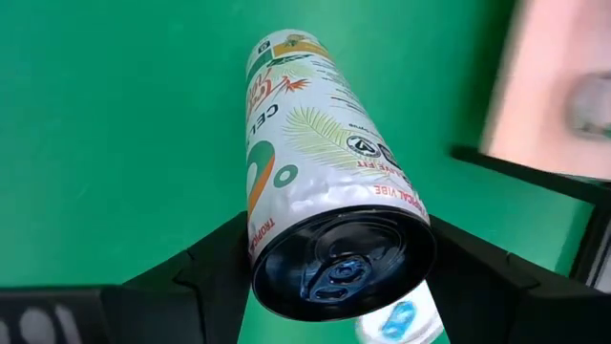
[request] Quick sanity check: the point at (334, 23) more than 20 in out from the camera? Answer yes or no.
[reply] no
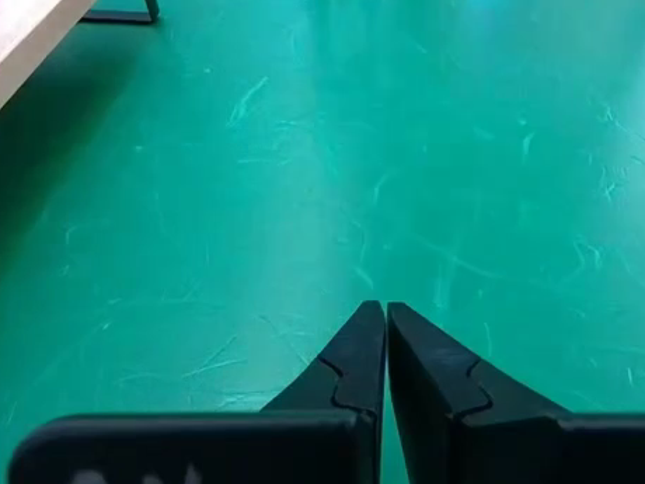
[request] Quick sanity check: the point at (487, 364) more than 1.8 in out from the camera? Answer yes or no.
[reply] yes
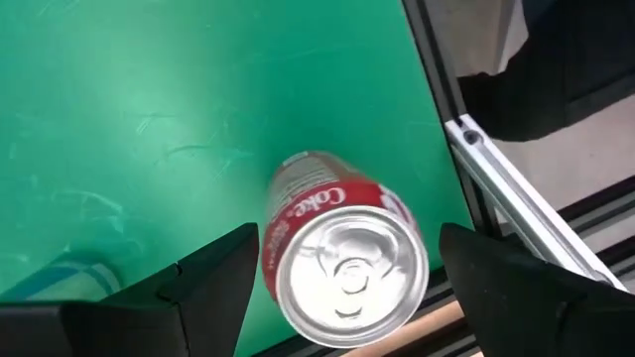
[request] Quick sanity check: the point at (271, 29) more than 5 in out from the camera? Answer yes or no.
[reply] yes
